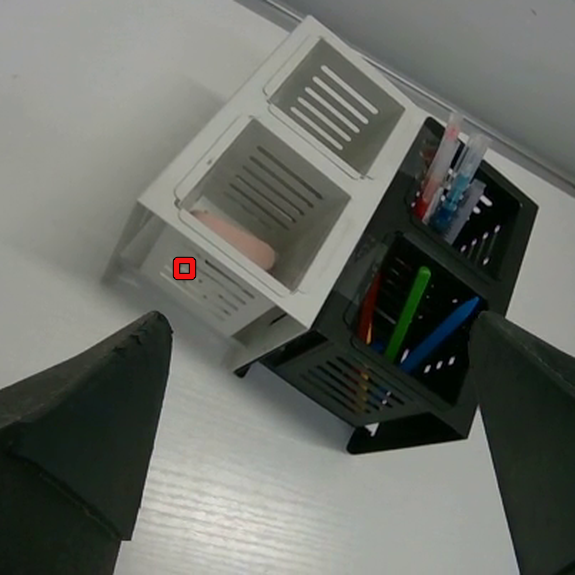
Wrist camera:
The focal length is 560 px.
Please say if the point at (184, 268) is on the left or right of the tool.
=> left
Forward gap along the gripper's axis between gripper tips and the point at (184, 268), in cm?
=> 12.1
